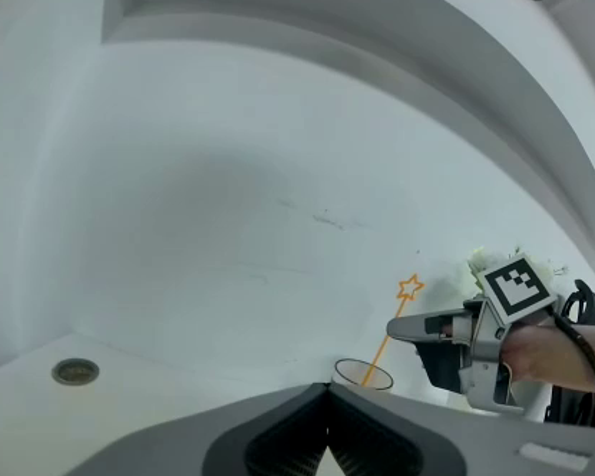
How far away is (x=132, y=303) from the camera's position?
0.943ft

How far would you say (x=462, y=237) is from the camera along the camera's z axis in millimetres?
366

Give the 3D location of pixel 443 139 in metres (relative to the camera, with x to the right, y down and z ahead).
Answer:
(0.290, -0.214, 0.378)

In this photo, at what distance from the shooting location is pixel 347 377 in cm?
31.3

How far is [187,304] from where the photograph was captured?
0.30m

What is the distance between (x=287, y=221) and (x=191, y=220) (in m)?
0.14

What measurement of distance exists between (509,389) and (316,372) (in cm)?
27.3

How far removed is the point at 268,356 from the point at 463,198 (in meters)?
0.48

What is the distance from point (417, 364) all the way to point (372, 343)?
12.1cm

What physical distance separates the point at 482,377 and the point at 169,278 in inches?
16.17

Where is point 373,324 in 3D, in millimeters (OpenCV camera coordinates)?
(127, 145, 328)

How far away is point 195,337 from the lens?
0.964ft

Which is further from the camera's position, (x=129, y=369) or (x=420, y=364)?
(x=420, y=364)

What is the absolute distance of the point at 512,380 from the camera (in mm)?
121

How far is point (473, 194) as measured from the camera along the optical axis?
378 millimetres

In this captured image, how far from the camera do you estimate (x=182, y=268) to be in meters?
0.30

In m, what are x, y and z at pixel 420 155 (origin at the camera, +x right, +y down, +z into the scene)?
(0.226, -0.164, 0.367)

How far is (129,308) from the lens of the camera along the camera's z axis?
285 millimetres

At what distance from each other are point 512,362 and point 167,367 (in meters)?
0.46

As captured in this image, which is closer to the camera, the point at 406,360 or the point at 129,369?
the point at 129,369
